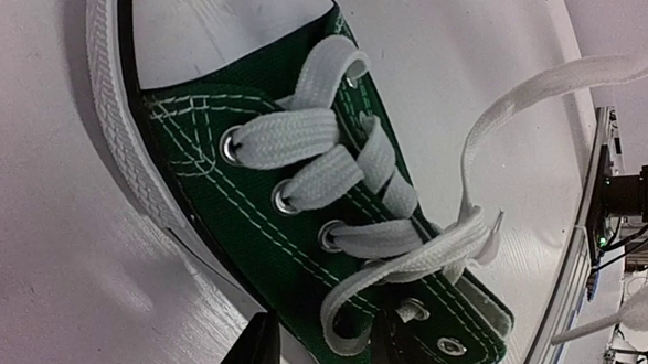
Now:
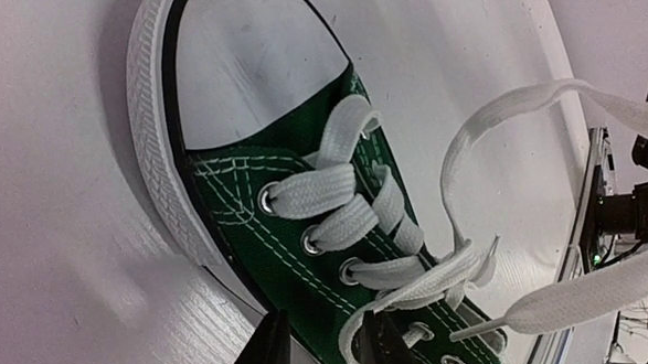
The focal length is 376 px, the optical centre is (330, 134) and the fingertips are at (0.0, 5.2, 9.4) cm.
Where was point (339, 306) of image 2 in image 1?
[319, 278]
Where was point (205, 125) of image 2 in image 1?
[161, 60]
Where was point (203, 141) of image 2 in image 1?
[159, 79]
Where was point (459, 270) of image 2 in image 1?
[468, 240]
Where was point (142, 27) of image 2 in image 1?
out of view
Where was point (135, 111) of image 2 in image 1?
[91, 53]
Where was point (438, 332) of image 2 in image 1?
[435, 311]
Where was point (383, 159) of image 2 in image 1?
[373, 111]
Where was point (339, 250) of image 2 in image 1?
[316, 209]
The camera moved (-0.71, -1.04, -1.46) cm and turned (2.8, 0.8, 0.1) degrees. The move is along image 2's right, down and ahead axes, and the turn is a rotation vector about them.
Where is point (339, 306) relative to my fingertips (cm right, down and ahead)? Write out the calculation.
In image 1: (319, 278)
Lens distortion: large, but it mostly cancels out here
Corrected for the turn = (319, 278) rotated by (-2.8, -0.8, -0.1) degrees = (314, 300)
Disparity in x = 314 - 339 = -25 px
Pixels from centre = 314 - 330 = -16 px
Depth = (focal length * move right - pixels from centre * move ahead) / disparity = (376 * (-0.71) - (-16) * (-1.46)) / (-25) = (-266.96 - 23.36) / (-25) = -290.32 / (-25) = 11.6 cm
Right of the camera ≈ 0.3 cm
Down from the camera ≈ 5.7 cm
From the fingertips = (right, down, depth) - fingertips = (0.3, 5.7, 11.6) - (0.0, 5.2, 9.4) = (0.3, 0.5, 2.2) cm
If I closed now, would that point be between the fingertips? no
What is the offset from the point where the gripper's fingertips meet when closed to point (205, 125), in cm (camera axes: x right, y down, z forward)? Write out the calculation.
In image 1: (161, 60)
Lens distortion: too large to triangulate
Depth by eye ≈ 9.3 cm
Right of the camera = (x - centre x) * depth / focal length = (205 - 330) * 9.3 / 376 = -3.1 cm
Down from the camera = (y - centre y) * depth / focal length = (125 - 134) * 9.3 / 376 = -0.2 cm
From the fingertips = (right, down, depth) - fingertips = (-3.1, -0.2, 9.3) - (0.0, 5.2, 9.4) = (-3.1, -5.4, -0.1) cm
If I closed now, would that point be between the fingertips? no
